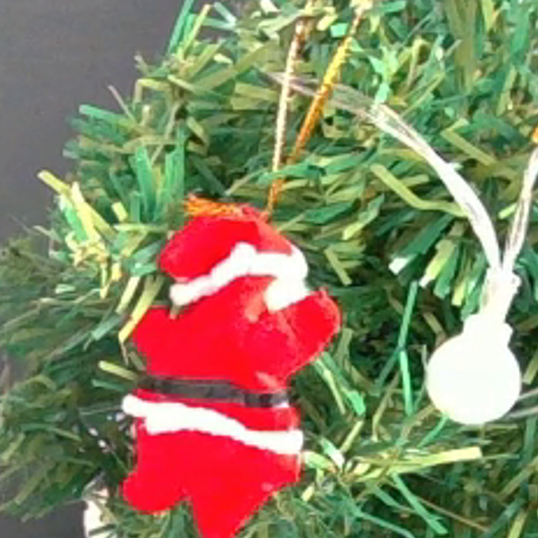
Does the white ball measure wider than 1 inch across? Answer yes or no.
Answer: No
